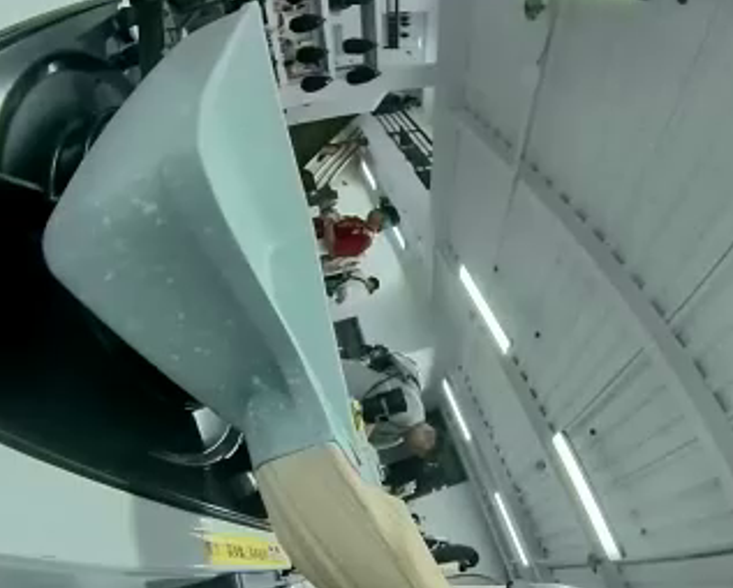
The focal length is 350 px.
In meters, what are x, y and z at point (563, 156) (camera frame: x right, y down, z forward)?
(1.477, -1.184, 2.595)

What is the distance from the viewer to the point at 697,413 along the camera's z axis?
54.87 inches

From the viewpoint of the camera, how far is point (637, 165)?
1.902 m

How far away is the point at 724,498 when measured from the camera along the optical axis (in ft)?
4.016

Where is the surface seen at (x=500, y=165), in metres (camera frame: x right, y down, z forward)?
(1.177, -1.242, 3.192)

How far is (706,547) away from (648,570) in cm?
90.6

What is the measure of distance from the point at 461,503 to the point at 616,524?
2241 millimetres

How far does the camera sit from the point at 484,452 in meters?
4.250

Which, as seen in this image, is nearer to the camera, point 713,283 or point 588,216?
point 713,283

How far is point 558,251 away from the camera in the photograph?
281.5 centimetres

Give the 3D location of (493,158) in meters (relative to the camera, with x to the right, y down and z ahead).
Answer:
(1.135, -1.330, 3.271)

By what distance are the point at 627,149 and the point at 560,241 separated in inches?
38.59

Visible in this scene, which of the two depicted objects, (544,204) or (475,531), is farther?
(475,531)

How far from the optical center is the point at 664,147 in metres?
1.661

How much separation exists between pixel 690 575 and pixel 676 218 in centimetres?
266.9

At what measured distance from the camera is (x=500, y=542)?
142.39 inches

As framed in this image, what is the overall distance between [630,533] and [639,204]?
9.429 ft

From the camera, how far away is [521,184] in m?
2.981

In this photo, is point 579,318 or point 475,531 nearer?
point 579,318

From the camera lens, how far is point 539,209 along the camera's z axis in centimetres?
277.5

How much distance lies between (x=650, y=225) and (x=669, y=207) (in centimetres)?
18.7
